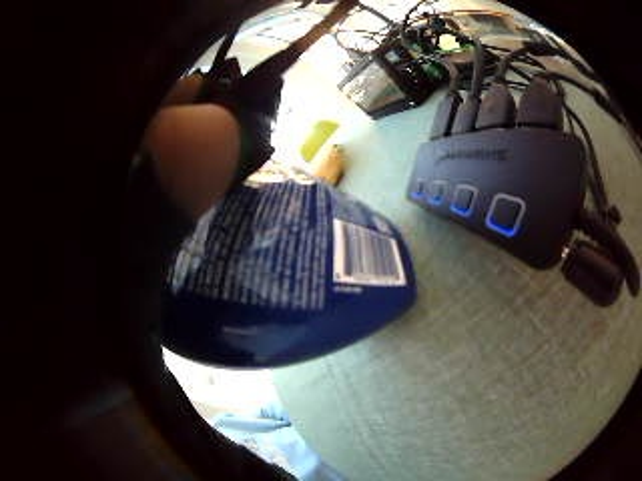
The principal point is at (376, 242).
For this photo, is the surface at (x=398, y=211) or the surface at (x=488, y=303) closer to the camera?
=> Looks like the surface at (x=488, y=303).
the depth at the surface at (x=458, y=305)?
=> Close to 7.8 centimetres.
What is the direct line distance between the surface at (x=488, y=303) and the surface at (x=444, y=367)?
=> It comes to 4.2 centimetres.
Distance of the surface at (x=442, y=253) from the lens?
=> Estimated at 9.7 centimetres.
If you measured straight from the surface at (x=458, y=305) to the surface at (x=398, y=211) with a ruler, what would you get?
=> They're about 8.9 centimetres apart.
